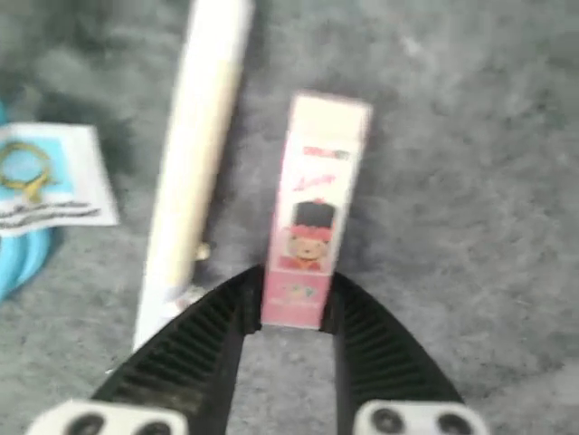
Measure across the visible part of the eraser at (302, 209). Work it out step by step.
Real size ≈ 1.7 cm
Edges: (275, 205), (346, 218)
Apparent size = √((346 - 275)² + (218 - 205)²) = 72 px
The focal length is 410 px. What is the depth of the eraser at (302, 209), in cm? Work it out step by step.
Distance from the camera = focal length × real size / apparent size = 410 × 1.7 / 72 = 9.7 cm
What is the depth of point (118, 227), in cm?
11.1
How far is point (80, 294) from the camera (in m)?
0.121
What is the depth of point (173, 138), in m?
0.092
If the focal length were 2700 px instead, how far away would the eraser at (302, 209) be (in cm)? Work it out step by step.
Distance from the camera = focal length × real size / apparent size = 2700 × 1.7 / 72 = 63.8 cm
